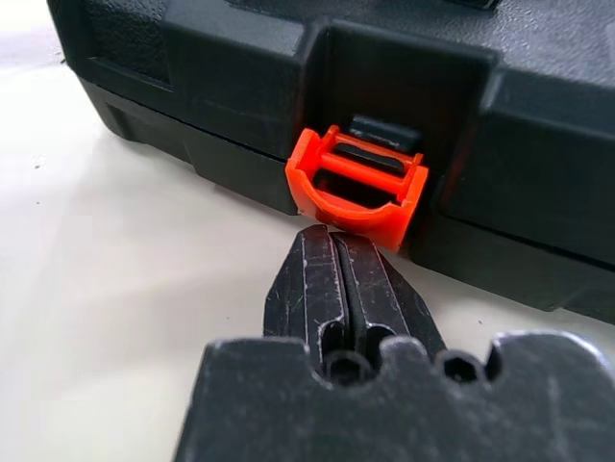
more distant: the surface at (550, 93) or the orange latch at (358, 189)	The orange latch at (358, 189).
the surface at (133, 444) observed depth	3.3 inches.
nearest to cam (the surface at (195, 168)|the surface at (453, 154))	The surface at (453, 154).
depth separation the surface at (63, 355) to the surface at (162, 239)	0.9 inches.
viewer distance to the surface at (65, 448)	3.3 inches.
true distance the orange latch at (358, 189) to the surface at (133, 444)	3.0 inches.
